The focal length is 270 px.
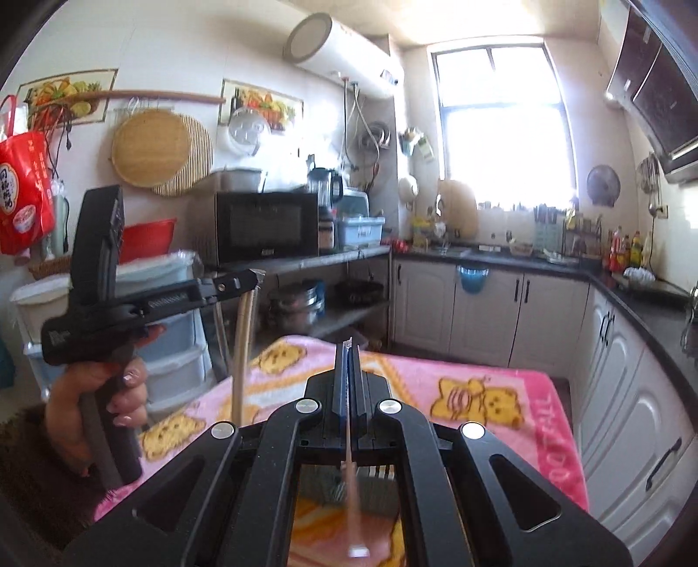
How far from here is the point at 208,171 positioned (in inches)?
40.94

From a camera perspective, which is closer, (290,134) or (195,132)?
(195,132)

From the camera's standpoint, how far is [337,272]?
1875 millimetres

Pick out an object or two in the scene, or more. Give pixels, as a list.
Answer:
- thin clear wrapper (352, 493)

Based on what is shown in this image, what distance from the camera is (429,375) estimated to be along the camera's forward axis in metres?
0.620

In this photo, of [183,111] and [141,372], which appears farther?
[183,111]

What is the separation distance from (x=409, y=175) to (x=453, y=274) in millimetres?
900

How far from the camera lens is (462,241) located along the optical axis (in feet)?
6.209

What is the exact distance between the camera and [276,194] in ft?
2.967

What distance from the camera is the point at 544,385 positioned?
0.497 metres

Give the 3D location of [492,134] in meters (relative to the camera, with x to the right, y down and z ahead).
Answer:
(1.173, -1.227, 1.652)

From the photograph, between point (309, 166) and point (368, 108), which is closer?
point (309, 166)

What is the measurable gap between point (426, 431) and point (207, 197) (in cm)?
103.2

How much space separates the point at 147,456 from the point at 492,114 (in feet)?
8.695

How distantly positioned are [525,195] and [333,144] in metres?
1.475

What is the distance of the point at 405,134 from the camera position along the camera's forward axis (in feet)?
5.937

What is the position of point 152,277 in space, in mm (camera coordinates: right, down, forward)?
(-581, -30, 650)

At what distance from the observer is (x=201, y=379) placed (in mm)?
867
